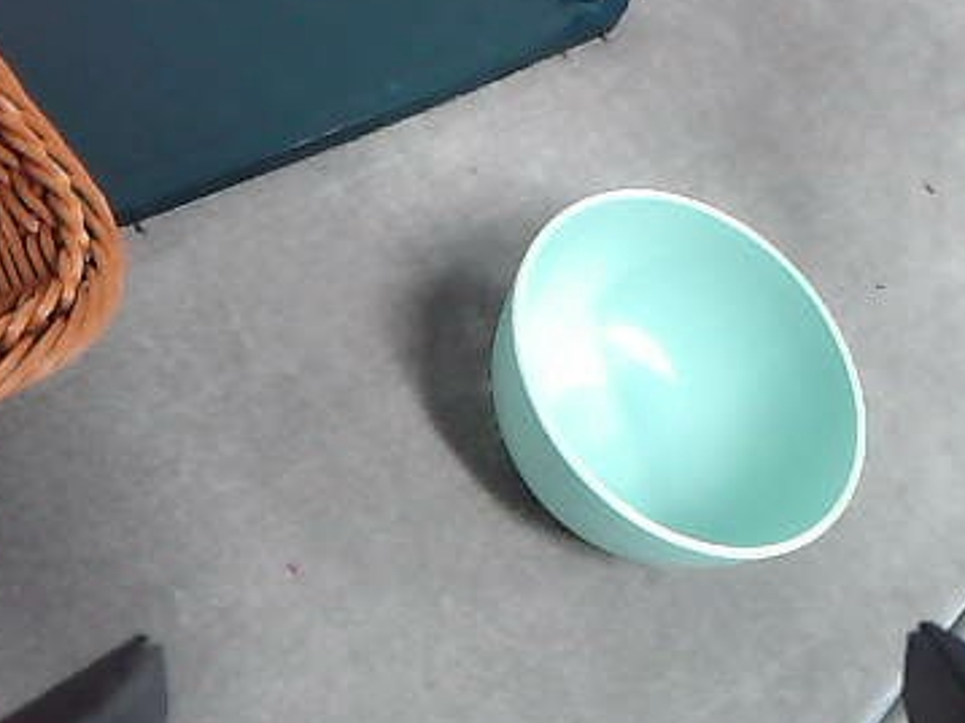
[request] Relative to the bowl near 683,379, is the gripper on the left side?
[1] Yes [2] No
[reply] [1]
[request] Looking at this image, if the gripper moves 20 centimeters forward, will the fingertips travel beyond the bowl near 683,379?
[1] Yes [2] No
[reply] [2]
